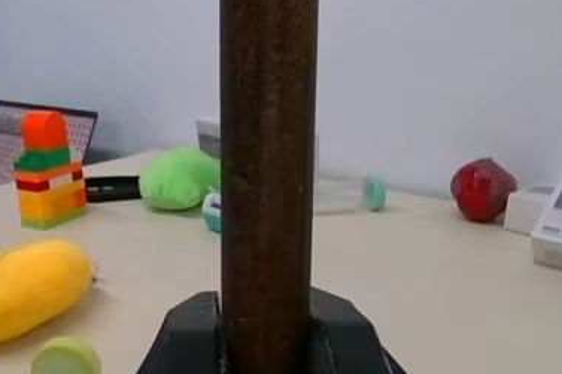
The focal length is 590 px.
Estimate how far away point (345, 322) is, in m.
0.08
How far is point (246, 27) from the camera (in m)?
0.07
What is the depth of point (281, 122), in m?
0.07
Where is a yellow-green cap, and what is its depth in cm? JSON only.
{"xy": [66, 359], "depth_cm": 30.9}
